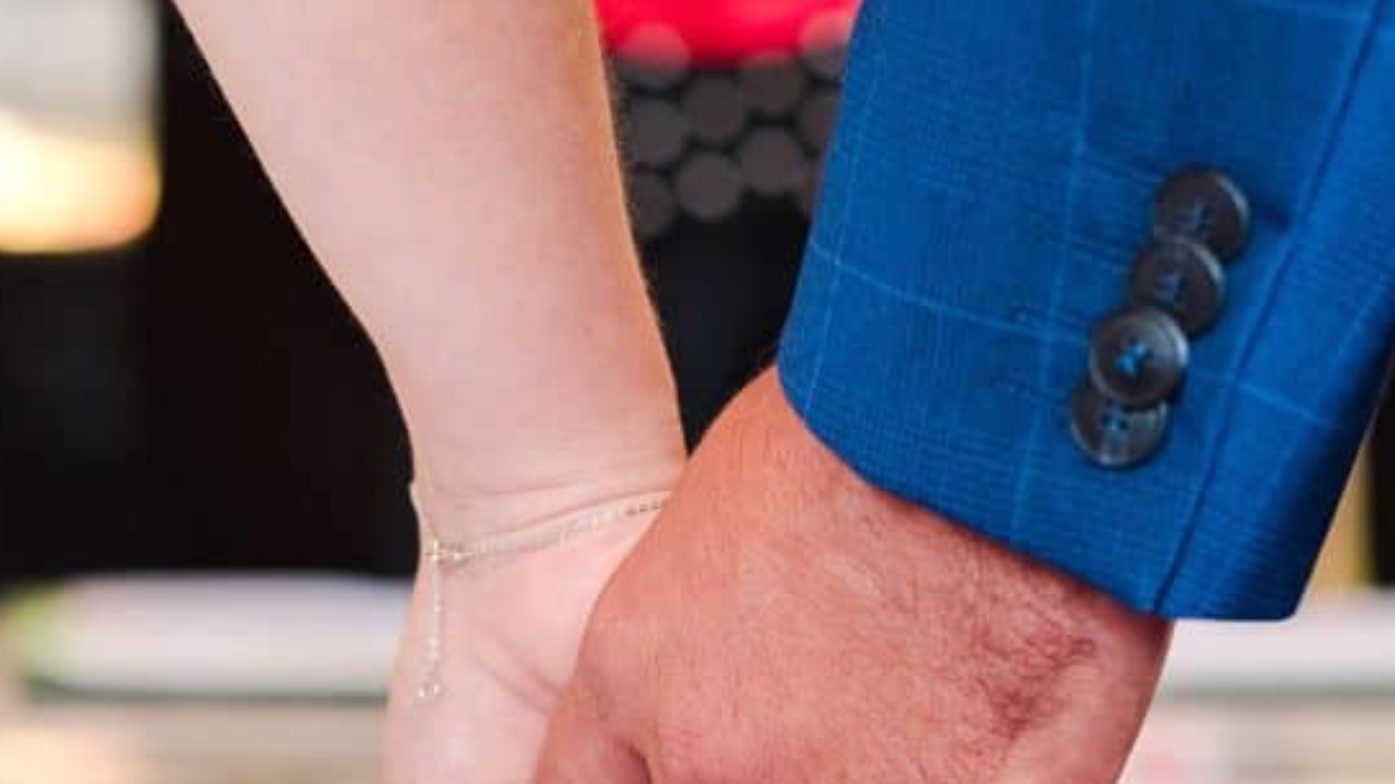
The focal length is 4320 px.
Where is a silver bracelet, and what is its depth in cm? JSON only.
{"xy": [494, 553], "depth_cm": 91.3}
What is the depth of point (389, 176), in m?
0.850
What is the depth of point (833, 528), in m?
0.816
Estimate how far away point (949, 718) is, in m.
0.817
